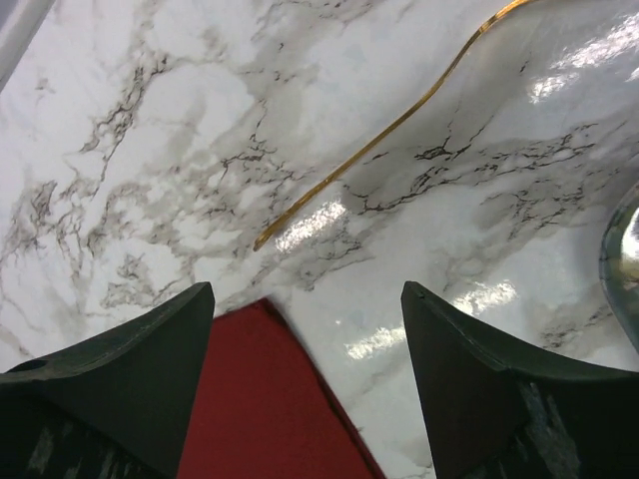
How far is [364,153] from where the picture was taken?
19.5cm

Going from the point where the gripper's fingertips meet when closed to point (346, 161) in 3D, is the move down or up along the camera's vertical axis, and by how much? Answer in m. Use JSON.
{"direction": "up", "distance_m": 0.060}

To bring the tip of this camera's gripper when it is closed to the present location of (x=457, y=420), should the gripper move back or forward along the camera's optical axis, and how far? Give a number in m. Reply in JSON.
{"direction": "back", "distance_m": 0.058}

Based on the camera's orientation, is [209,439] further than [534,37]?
Yes

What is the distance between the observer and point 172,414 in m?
0.11

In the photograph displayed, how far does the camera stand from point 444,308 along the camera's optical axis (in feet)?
0.38

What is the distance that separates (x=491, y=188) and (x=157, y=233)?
8.19 inches

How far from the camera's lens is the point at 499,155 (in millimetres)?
172

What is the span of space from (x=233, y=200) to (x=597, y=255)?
187mm

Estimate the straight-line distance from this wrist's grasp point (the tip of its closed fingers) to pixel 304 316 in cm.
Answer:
9.5

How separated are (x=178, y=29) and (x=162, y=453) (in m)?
0.21

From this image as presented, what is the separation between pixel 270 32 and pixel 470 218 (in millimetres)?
134

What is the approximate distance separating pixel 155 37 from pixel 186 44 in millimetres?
22

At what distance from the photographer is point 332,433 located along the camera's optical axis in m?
0.26

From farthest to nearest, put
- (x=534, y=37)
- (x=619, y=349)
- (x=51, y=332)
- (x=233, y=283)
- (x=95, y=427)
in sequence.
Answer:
(x=51, y=332) > (x=233, y=283) > (x=619, y=349) > (x=534, y=37) > (x=95, y=427)

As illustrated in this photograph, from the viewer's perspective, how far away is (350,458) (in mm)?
260

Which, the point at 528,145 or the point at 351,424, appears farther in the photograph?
the point at 351,424

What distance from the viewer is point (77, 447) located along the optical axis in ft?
0.23

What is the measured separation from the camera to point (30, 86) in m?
0.27

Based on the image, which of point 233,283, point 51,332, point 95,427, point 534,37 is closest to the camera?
point 95,427

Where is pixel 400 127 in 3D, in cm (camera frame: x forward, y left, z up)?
(18.4, -3.7, 5.4)

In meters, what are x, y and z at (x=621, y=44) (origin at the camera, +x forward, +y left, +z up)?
(0.146, -0.112, 0.074)

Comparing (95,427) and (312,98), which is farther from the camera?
(312,98)

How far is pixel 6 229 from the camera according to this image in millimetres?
327

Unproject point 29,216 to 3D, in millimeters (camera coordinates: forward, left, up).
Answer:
(310, 234, 20)

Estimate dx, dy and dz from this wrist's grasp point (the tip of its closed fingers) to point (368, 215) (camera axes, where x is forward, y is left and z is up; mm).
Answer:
(55, -30, 33)

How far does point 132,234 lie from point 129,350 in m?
0.21
